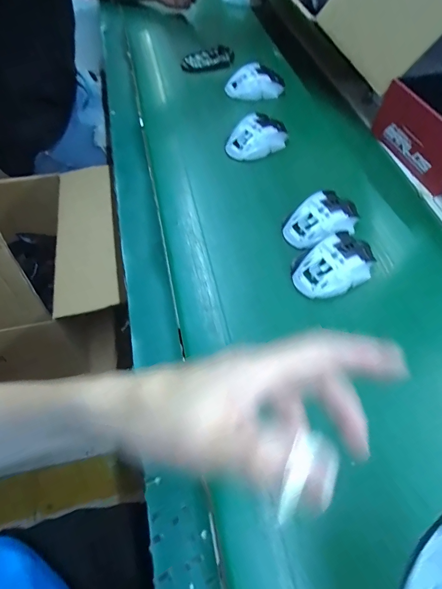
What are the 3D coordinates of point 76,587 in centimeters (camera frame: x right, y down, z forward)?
(-15.3, 31.1, 36.9)

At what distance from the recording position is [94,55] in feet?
2.91

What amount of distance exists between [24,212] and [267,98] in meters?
0.57

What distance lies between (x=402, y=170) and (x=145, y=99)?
0.45 m

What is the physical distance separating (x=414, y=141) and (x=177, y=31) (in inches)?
25.13

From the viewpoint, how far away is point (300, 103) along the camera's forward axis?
64.5 cm

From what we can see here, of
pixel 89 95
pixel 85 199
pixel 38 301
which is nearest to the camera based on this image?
pixel 38 301

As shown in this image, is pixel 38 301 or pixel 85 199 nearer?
pixel 38 301

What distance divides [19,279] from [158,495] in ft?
1.07

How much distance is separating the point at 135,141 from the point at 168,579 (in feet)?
1.81

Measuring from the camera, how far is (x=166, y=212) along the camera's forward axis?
470 mm

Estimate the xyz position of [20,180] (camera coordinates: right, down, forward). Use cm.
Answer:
(-41.5, -23.7, 71.9)

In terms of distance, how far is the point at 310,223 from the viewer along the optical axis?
456mm

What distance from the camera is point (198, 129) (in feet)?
1.94

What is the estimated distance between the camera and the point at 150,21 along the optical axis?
31.44 inches

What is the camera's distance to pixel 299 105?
0.64m

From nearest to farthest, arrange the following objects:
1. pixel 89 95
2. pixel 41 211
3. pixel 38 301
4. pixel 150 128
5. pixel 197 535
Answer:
1. pixel 197 535
2. pixel 38 301
3. pixel 150 128
4. pixel 41 211
5. pixel 89 95

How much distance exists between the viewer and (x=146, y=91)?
629mm

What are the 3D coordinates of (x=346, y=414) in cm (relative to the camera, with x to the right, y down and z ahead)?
(7.0, 6.7, 19.6)

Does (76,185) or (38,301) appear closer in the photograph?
(38,301)

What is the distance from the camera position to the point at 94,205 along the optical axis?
2.148 feet

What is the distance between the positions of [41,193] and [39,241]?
4.85 inches

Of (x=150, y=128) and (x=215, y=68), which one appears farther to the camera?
(x=215, y=68)
